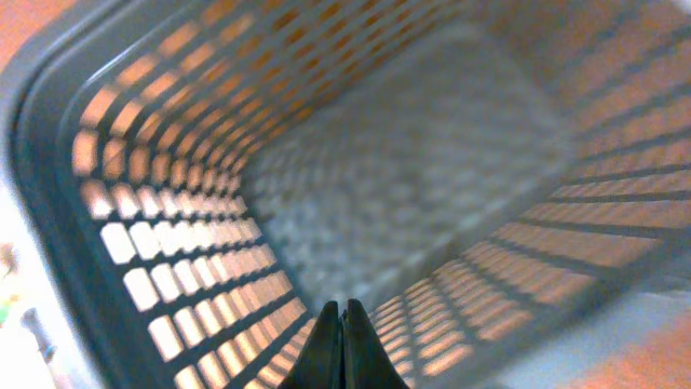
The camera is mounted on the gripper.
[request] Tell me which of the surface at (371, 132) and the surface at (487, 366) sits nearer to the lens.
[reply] the surface at (487, 366)
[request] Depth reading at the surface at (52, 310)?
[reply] 161 mm
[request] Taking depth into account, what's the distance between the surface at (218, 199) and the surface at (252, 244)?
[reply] 61 mm
